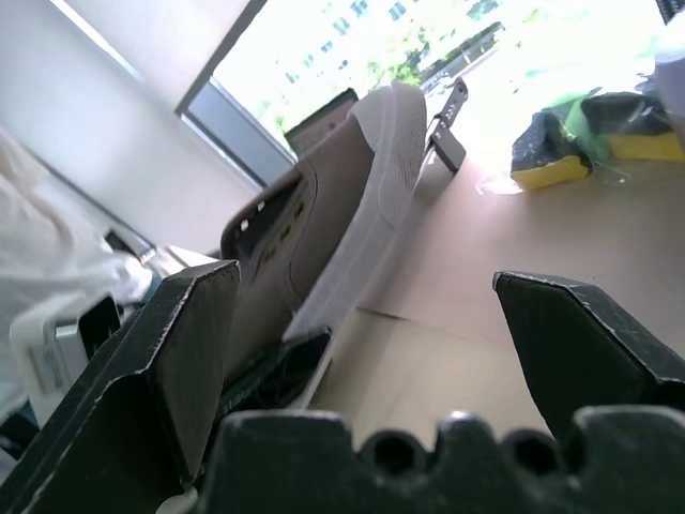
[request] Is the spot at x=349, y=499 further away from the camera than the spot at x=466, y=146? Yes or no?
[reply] no
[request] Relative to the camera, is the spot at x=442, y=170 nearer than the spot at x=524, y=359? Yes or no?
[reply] no
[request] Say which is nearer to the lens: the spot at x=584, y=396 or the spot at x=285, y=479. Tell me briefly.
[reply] The spot at x=285, y=479 is nearer.
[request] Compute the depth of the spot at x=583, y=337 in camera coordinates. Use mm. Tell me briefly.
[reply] Its depth is about 71 mm.
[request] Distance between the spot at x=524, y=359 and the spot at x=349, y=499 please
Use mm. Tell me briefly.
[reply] The distance is about 64 mm.
